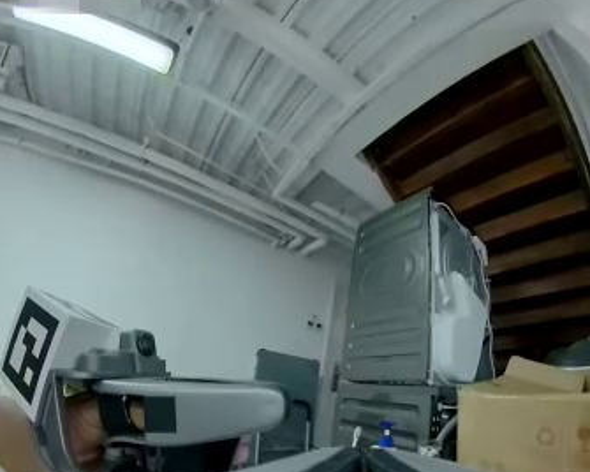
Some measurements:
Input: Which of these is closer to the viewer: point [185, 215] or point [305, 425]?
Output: point [305, 425]
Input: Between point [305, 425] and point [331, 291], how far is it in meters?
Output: 1.58
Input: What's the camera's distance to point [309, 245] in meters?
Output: 2.98
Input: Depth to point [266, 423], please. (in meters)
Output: 0.12
